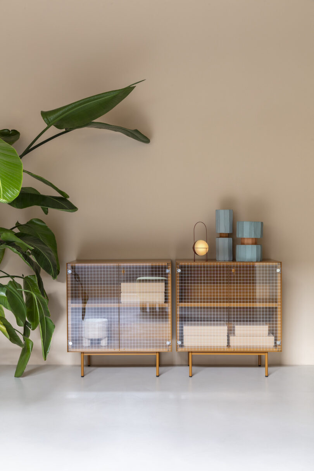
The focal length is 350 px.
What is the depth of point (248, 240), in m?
2.748
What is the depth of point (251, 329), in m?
2.699
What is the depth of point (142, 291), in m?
2.701
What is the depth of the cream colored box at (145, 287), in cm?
270.3
